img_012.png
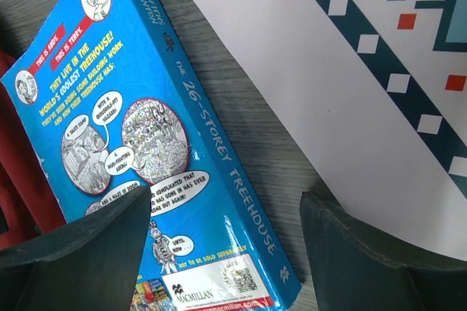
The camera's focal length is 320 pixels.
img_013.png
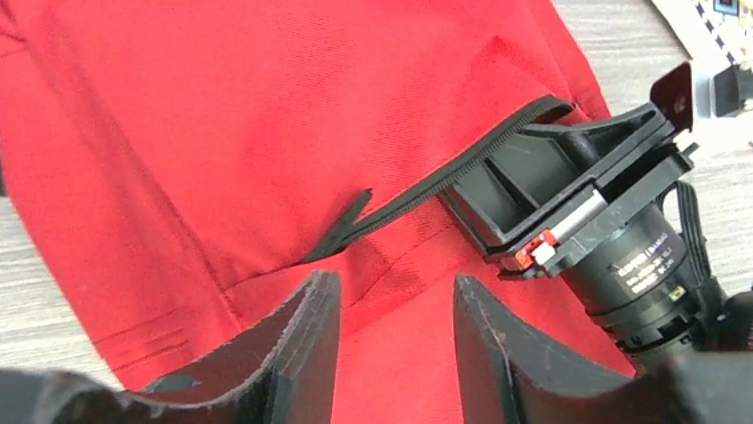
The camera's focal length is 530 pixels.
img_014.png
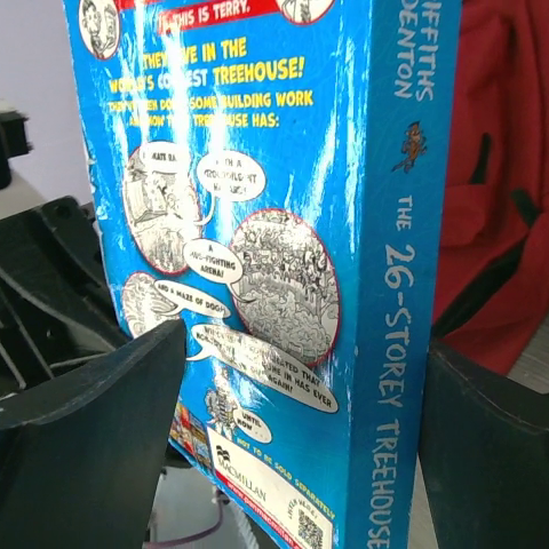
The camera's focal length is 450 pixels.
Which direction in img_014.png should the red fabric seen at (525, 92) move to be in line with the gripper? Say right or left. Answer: Left.
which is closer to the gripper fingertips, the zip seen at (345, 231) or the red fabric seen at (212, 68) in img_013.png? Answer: The zip.
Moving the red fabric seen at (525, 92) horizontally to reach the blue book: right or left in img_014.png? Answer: Left.
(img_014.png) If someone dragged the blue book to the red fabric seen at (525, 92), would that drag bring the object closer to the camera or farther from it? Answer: Farther.
